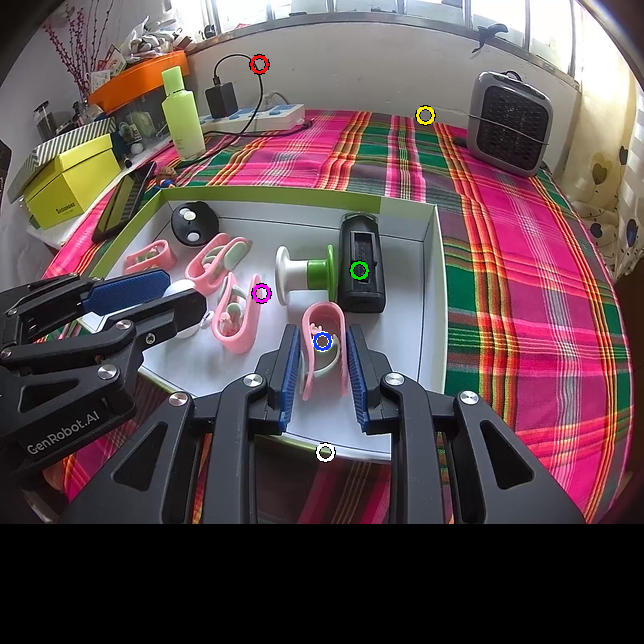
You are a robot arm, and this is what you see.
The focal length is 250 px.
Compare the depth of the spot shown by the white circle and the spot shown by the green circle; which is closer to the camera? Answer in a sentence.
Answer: The spot shown by the white circle is nearer the lens.
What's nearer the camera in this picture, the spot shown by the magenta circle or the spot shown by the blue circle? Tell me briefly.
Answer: the spot shown by the blue circle
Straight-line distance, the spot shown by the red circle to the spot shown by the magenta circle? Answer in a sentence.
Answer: I get 559 mm.
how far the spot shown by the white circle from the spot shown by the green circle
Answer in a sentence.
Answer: It comes to 94 mm.
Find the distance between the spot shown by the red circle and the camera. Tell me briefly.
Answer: 409 mm, roughly.
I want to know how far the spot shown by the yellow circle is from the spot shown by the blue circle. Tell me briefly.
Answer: Just about 519 mm.
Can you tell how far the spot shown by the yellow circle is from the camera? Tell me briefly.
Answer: Looks like 415 mm.
